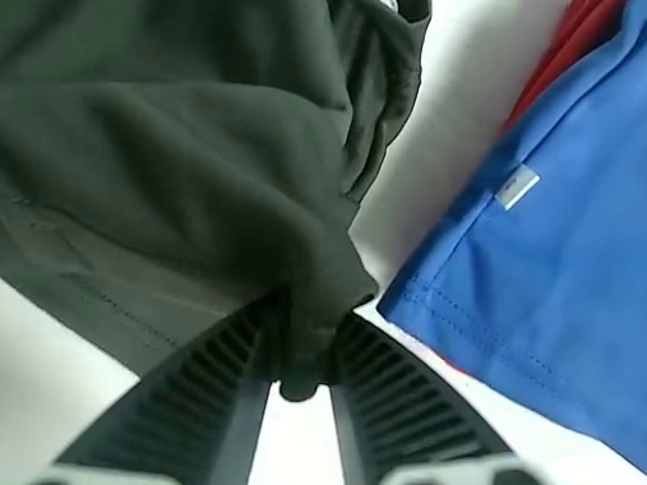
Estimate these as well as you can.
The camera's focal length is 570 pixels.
What is the distance between the camera and the spot at pixel [218, 451]?
[1] 89 millimeters
[2] 158 millimeters
[1]
Quick one: depth of the spot at pixel [572, 405]?
[1] 421 millimeters
[2] 200 millimeters
[2]
distance from camera to the spot at pixel [417, 446]?
[1] 41 millimeters
[2] 89 millimeters
[2]
I want to know how far the spot at pixel [303, 392] is from the spot at pixel [14, 351].
[1] 37 millimeters
[2] 72 millimeters
[3] 140 millimeters
[3]
In this picture, how far from the camera is the spot at pixel [522, 276]?
[1] 567 millimeters
[2] 110 millimeters
[3] 328 millimeters
[4] 190 millimeters
[4]
Work out how far the spot at pixel [59, 289] is from the camera's viewpoint.
[1] 153 millimeters
[2] 215 millimeters
[3] 303 millimeters
[2]
Estimate depth: the spot at pixel [14, 351].
[1] 220 millimeters
[2] 152 millimeters
[3] 319 millimeters
[4] 105 millimeters
[1]
depth from camera for the spot at pixel [303, 392]
[1] 48 millimeters
[2] 135 millimeters
[3] 81 millimeters
[2]
